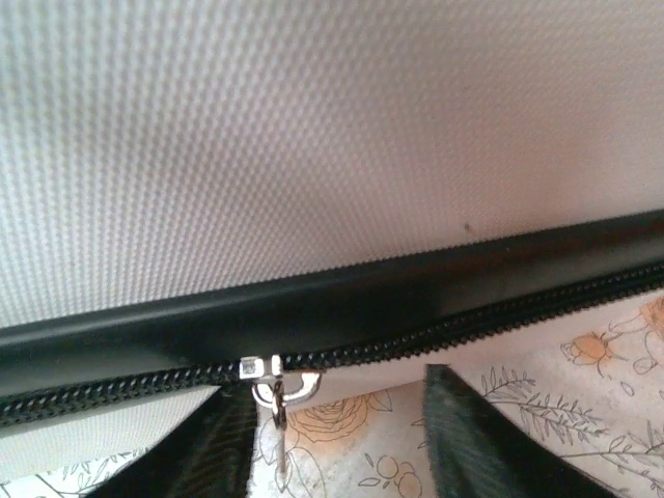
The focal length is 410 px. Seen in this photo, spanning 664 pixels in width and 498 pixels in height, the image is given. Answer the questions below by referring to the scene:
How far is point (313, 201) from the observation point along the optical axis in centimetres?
7.1

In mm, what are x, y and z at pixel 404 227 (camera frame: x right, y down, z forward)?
(14, -5, 80)

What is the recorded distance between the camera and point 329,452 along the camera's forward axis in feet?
0.519

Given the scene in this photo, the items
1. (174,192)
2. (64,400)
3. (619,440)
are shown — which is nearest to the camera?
(174,192)

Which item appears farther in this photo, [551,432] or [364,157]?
[551,432]

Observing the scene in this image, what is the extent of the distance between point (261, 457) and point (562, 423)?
121 millimetres

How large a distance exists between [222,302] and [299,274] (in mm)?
16

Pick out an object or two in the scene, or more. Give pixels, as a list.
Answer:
- black zip band (468, 297)

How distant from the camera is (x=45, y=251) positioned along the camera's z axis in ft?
0.208

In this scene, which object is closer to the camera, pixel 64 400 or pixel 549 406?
pixel 64 400

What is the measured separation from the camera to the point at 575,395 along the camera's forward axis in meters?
0.168

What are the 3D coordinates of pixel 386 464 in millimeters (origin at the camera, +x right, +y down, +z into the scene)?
(20, 82, 156)

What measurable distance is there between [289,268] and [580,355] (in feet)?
0.518

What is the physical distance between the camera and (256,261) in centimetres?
7.8

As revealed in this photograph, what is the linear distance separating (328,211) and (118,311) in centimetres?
4.4

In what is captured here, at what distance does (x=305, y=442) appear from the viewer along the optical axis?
0.526 feet

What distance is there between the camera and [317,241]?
0.078 meters

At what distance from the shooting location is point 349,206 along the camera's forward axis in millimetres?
74
